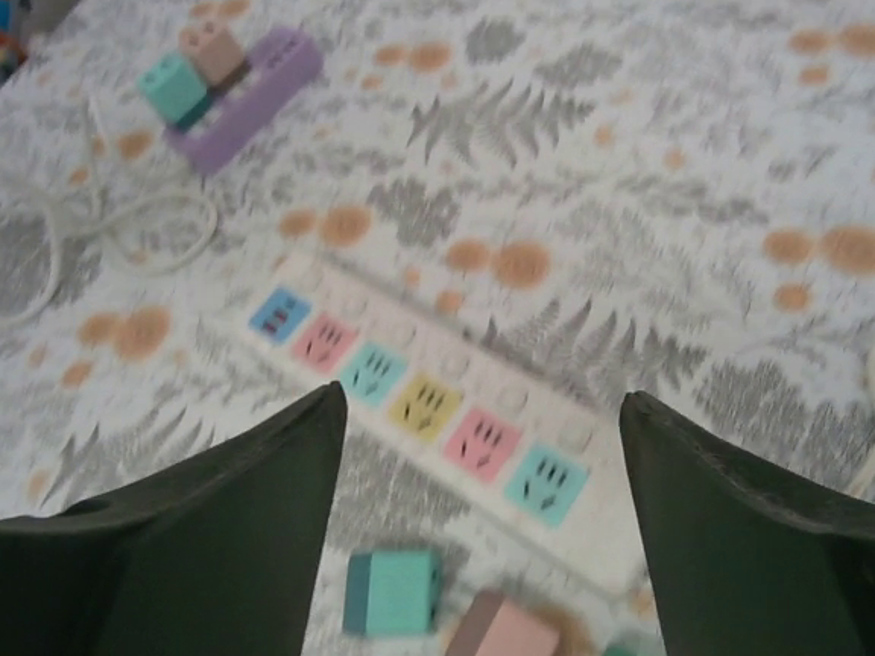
### Work out which of the teal plug at (392,591) and the purple power strip is closer to the camera.
Of the teal plug at (392,591) and the purple power strip, the camera is closer to the teal plug.

### how wide the teal plug at (392,591) is in centimetres?
From the image, the width of the teal plug at (392,591) is estimated at 4.9 cm.

